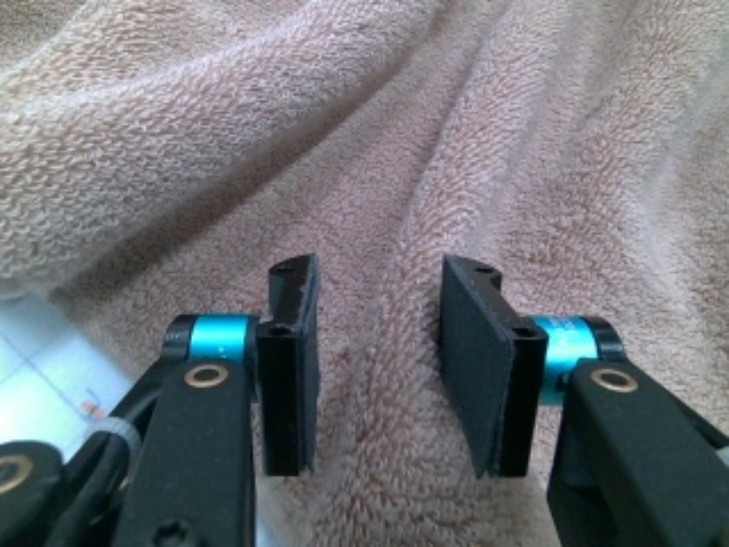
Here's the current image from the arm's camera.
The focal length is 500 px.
The range from the camera to the spot at column 242, row 338 is 3.1 in.
Of the spot at column 395, row 292 and the spot at column 324, row 242, the more remote from the camera is the spot at column 324, row 242.
The z-distance from the camera to the spot at column 244, row 301 is 4.5 in.
From the lens, the spot at column 149, row 144 is about 3.8 in away.
As far as I can tell, the spot at column 545, row 217 is 5.7 in from the camera.
Along the camera's viewing axis, the spot at column 301, row 149 is 5.7 in out.
